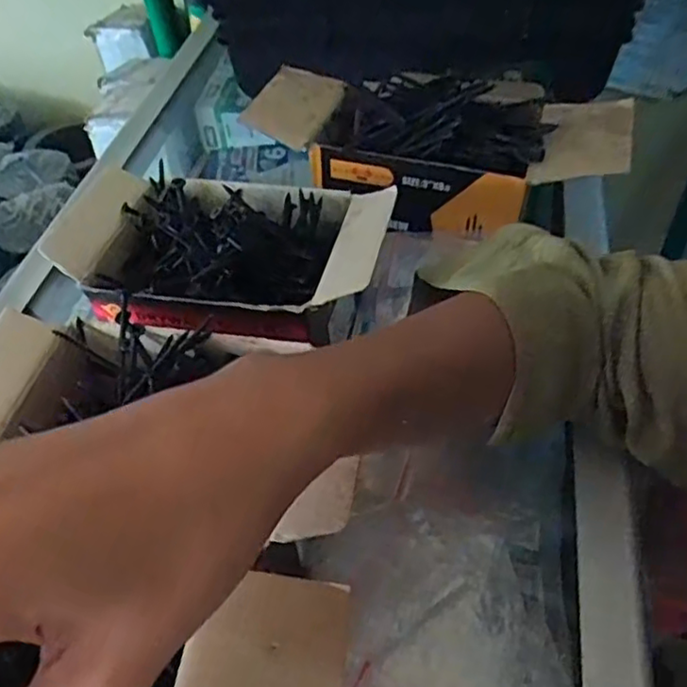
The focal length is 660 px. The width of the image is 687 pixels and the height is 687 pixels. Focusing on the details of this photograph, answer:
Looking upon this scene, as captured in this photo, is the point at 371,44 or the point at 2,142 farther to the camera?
the point at 2,142

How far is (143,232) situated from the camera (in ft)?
1.153

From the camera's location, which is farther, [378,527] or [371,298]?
[371,298]

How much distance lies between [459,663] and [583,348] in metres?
0.136

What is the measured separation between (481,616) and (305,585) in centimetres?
9.6

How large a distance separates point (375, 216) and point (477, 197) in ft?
0.301

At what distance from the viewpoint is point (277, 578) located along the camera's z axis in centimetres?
21.6

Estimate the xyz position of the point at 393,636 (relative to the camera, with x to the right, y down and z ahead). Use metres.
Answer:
(0.020, 0.115, 0.259)

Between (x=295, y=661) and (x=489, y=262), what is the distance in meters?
0.191

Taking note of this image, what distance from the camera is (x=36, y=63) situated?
1.088m

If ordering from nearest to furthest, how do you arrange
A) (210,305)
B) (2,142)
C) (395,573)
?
(395,573) → (210,305) → (2,142)

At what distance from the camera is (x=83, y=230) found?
13.54 inches

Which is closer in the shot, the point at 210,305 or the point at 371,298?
the point at 210,305

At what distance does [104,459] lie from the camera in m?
0.134

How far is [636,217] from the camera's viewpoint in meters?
0.893

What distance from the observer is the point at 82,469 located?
0.132 meters

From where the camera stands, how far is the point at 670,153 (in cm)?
81.3

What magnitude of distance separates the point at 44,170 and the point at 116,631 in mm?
884

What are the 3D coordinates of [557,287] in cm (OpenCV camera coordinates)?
(8.8, -2.3, 27.3)

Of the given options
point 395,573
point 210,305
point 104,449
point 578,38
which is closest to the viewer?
point 104,449

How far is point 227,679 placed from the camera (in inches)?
7.64

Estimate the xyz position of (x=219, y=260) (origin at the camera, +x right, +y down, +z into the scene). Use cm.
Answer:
(-6.0, -4.0, 31.8)

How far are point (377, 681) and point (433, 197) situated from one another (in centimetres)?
27.1
